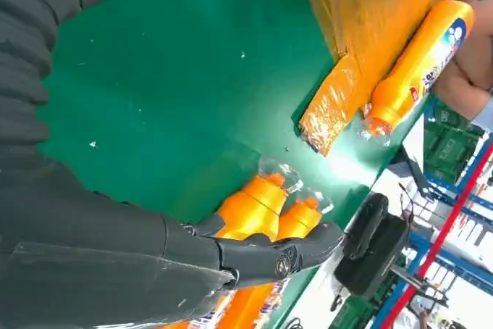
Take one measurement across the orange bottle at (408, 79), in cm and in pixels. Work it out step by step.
True size ~ 28.2 cm
Endpoints: (370, 134), (463, 3)
Size in pixels = sqrt((463 - 370)**2 + (134 - 3)**2) = 161 px
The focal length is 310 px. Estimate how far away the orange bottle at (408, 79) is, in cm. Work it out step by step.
Distance from the camera = focal length * true size / size in pixels = 310 * 28.2 / 161 = 54.3 cm
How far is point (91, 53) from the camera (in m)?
0.219
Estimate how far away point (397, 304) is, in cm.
227.0
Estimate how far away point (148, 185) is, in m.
0.306
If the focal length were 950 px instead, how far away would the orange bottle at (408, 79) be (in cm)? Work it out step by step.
Distance from the camera = focal length * true size / size in pixels = 950 * 28.2 / 161 = 166.4 cm
